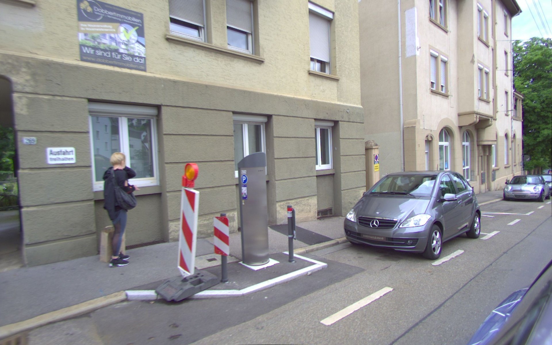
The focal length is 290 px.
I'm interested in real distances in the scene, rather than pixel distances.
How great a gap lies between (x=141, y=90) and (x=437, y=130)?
13.8 m

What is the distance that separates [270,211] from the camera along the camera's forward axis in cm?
734

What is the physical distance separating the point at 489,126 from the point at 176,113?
20.8m

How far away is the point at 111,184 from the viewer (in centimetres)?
420

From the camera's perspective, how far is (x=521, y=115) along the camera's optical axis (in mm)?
28016

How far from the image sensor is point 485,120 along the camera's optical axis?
18.1 meters

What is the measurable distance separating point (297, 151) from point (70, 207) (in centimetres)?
509

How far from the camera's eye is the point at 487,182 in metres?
19.6

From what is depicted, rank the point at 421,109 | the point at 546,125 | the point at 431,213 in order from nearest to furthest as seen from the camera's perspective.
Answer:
the point at 431,213, the point at 421,109, the point at 546,125

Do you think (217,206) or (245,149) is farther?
(245,149)

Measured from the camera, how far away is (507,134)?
23782mm

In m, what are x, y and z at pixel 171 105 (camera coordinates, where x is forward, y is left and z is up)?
(5.44, 1.92, 1.16)

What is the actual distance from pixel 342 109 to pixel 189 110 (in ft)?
16.7

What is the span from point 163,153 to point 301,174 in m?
3.72

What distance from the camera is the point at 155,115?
5.56 meters

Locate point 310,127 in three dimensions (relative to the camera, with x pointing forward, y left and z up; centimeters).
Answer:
(797, -108, 113)

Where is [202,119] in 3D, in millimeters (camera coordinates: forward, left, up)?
(5820, 1418, 982)

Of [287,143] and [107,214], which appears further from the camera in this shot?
[287,143]

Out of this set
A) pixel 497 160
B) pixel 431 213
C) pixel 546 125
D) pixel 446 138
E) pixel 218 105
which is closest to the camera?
pixel 431 213

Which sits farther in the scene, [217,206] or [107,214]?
[217,206]

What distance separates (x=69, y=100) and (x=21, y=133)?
2.51ft

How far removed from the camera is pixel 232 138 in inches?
283

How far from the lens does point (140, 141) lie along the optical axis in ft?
18.8
